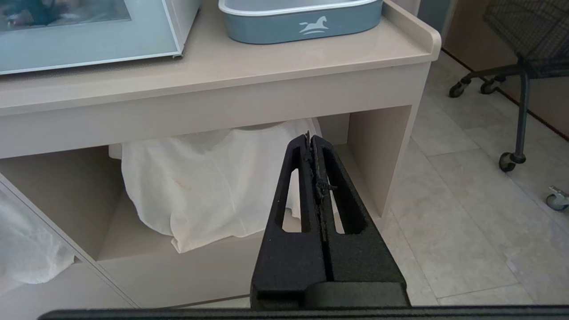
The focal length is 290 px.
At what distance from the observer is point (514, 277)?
3.568 ft

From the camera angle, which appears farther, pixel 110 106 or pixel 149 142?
pixel 149 142

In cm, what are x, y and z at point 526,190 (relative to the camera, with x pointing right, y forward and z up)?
(113.8, 135.5, -14.4)

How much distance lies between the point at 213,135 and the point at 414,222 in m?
0.99

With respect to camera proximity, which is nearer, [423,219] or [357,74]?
[357,74]

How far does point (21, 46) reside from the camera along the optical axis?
0.48 metres

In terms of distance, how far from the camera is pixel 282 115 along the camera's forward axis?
54.6cm

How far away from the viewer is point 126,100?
0.47 m

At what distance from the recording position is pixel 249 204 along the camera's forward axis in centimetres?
78.1

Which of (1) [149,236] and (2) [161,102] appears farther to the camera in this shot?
(1) [149,236]

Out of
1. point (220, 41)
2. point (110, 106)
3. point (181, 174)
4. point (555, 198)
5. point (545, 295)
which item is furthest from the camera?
point (555, 198)

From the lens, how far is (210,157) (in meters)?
0.71

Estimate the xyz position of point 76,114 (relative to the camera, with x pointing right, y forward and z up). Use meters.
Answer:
(-0.350, 0.480, 0.077)

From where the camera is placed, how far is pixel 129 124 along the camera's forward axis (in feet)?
1.67

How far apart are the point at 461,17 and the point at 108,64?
95.02 inches

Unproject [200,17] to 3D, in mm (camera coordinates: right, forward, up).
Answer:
(-205, 694, 344)

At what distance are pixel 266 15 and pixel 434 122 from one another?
4.956 feet

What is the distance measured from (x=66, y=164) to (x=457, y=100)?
6.760ft

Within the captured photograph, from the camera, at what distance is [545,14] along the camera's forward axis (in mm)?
1230

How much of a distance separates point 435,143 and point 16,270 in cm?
179.3

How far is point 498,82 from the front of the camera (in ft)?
6.19

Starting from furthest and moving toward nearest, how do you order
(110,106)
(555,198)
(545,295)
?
(555,198) > (545,295) > (110,106)

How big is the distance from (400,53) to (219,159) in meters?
0.46
